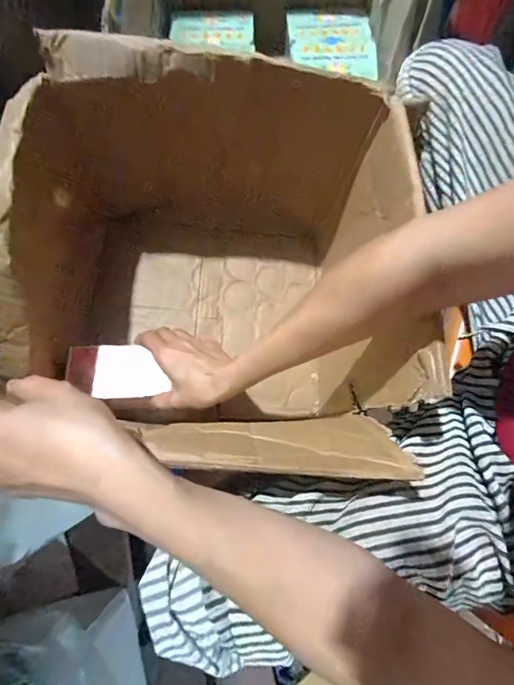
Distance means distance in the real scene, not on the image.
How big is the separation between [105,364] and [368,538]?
335mm

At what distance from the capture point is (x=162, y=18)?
64.0 centimetres

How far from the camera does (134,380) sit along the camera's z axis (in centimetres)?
45.4

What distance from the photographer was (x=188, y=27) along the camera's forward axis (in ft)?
2.096

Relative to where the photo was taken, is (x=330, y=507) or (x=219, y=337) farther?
(x=219, y=337)

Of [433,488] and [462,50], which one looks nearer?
[433,488]

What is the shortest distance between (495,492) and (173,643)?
281 millimetres

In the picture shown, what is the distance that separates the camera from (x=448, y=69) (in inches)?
16.83

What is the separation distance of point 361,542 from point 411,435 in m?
0.119

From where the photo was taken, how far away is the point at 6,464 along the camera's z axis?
21.3cm

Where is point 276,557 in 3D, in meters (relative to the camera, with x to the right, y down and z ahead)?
(0.012, 0.128, 0.229)

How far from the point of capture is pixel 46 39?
34.8 centimetres

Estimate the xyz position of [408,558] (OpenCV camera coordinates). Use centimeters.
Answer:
(11.6, 16.6, 29.2)

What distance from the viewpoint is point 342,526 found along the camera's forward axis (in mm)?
296

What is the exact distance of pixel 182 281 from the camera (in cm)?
56.7

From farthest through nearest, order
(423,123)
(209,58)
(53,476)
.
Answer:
1. (423,123)
2. (209,58)
3. (53,476)

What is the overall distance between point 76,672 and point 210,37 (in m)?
0.896

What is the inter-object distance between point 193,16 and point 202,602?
813 mm

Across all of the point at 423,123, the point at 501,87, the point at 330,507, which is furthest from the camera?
the point at 423,123

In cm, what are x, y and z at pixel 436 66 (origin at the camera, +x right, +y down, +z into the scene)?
(20.9, -32.0, 43.6)

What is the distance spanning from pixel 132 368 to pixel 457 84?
493 millimetres

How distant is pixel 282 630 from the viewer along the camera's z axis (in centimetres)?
23.0

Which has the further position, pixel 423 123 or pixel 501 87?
pixel 423 123
